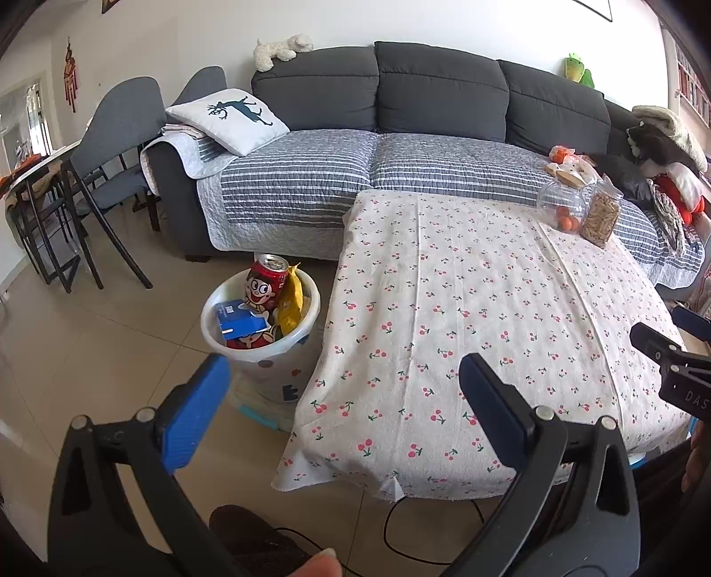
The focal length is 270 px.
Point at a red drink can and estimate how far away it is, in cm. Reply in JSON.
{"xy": [267, 275], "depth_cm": 38.2}
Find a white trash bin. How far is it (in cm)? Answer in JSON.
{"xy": [277, 369], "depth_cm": 37.3}
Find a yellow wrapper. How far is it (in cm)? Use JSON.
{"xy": [289, 305], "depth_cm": 39.3}
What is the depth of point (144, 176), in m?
0.771
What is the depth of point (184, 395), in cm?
7.4
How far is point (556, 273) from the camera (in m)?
0.385
